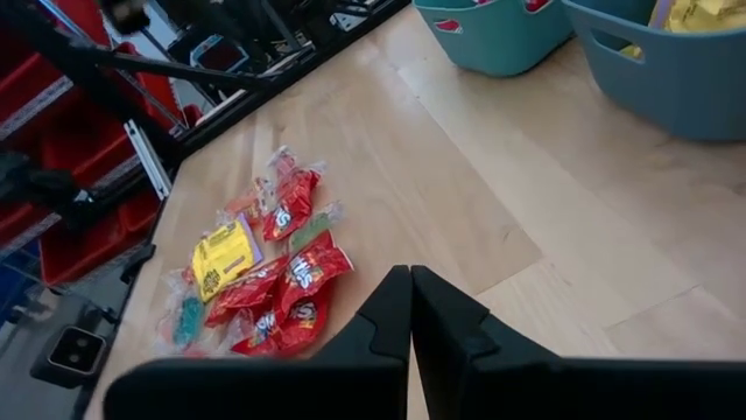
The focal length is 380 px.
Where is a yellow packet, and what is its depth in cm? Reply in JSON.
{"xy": [226, 252], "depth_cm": 38.8}
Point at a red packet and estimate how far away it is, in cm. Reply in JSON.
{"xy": [319, 263], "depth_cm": 29.6}
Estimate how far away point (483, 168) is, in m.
0.296
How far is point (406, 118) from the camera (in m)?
0.404
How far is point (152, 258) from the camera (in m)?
0.500
